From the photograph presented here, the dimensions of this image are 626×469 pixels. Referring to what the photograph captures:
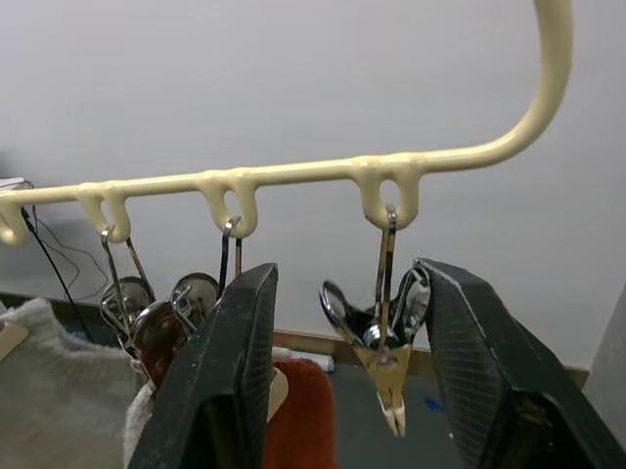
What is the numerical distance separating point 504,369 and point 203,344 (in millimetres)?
51

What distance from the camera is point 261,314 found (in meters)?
0.08

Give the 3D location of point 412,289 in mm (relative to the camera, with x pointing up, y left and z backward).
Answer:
(-16, -27, -105)

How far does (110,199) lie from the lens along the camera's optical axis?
14.0cm

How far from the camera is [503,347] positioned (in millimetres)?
66

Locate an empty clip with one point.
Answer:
(386, 365)

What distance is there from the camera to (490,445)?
0.213 ft

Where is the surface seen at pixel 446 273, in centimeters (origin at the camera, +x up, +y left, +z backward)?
(-0.9, -3.1, -8.7)

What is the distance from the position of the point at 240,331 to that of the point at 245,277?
2.2 cm

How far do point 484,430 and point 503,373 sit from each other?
0.01 meters

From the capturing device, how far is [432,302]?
0.305 feet

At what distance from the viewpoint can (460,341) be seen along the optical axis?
0.249ft

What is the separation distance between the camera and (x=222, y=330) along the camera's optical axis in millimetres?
71

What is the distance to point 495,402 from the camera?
0.06m
